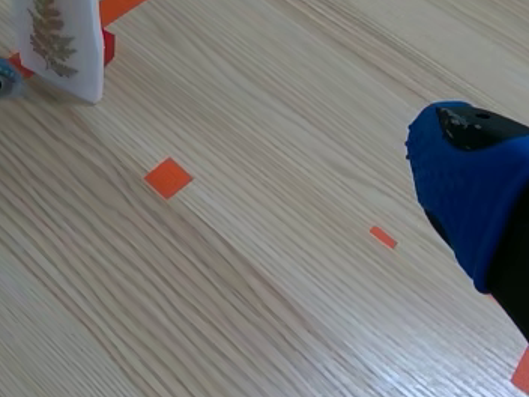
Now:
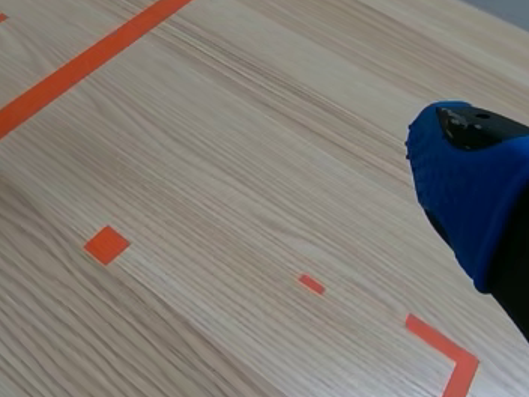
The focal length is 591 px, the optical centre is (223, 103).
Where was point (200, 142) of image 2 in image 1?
[269, 77]
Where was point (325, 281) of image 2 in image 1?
[397, 235]
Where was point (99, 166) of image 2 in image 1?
[162, 95]
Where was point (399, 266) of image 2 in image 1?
hidden
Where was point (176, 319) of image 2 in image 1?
[240, 262]
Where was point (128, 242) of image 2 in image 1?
[191, 177]
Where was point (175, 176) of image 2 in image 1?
[241, 112]
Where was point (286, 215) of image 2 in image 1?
[358, 162]
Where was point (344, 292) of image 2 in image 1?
[417, 248]
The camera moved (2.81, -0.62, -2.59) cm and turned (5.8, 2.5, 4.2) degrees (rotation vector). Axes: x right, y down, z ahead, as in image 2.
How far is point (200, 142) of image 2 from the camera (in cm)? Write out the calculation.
Match in image 1: (269, 77)
Lens distortion: small
Corrected for the turn = (269, 77) rotated by (-5.8, -2.5, -4.2) degrees = (243, 134)
Disparity in x = 243 - 200 = 43 px
Pixels from centre = 243 - 223 = 20 px
Depth = (focal length · move right - pixels from centre · move ahead) / disparity = (591 · 2.81 - 20 · (-2.59)) / 43 = (1660.71 - (-51.8)) / 43 = 1712.51 / 43 = 39.8 cm
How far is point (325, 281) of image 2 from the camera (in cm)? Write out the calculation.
Match in image 1: (397, 235)
Lens distortion: small
Corrected for the turn = (397, 235) rotated by (-5.8, -2.5, -4.2) degrees = (385, 285)
Disparity in x = 385 - 325 = 60 px
Pixels from centre = 385 - 223 = 162 px
Depth = (focal length · move right - pixels from centre · move ahead) / disparity = (591 · 2.81 - 162 · (-2.59)) / 60 = (1660.71 - (-419.58)) / 60 = 2080.29 / 60 = 34.7 cm
